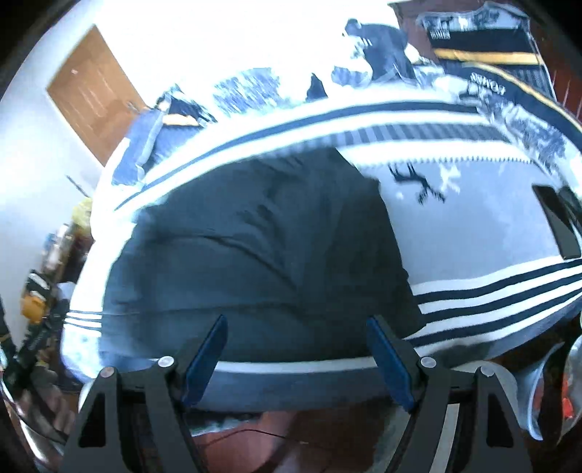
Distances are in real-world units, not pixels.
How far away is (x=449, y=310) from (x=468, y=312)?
26 mm

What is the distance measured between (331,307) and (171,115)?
1077mm

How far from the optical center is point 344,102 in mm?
559

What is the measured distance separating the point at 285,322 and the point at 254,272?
7.5 cm

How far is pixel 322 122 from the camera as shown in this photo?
514 mm

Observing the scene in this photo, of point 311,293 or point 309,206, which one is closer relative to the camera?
point 311,293

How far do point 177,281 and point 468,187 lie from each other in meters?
0.480

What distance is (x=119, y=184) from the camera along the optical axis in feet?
2.731

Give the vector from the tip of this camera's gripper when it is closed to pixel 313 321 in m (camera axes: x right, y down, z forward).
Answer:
(0.018, 0.031, 0.095)

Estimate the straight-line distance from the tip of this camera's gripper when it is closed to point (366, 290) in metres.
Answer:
0.127

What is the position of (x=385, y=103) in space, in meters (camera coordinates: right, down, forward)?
(0.259, -0.440, 0.492)

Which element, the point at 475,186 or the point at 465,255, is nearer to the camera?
the point at 465,255

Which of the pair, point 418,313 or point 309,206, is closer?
point 418,313

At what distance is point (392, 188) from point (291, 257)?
0.644 feet

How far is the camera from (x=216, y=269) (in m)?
0.285

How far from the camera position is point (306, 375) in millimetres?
223

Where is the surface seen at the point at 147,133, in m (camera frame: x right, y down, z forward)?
(-0.684, -0.570, 0.749)

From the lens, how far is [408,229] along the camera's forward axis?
0.897ft

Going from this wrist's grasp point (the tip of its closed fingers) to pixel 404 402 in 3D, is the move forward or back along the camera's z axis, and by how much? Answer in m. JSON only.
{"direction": "back", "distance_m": 0.069}

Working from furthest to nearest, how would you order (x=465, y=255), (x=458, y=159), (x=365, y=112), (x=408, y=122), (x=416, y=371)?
(x=365, y=112) → (x=408, y=122) → (x=458, y=159) → (x=465, y=255) → (x=416, y=371)

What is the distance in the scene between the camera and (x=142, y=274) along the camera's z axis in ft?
0.997

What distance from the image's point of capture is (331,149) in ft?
1.194

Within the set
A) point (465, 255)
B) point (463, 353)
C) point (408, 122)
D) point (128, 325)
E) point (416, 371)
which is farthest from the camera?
point (408, 122)

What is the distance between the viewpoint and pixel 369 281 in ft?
0.775

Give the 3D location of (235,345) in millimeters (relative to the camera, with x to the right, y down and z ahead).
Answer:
(-64, 96, 224)

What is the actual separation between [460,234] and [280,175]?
0.296m

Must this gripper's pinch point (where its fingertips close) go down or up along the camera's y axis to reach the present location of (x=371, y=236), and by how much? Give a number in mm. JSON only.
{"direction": "up", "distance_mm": 61}
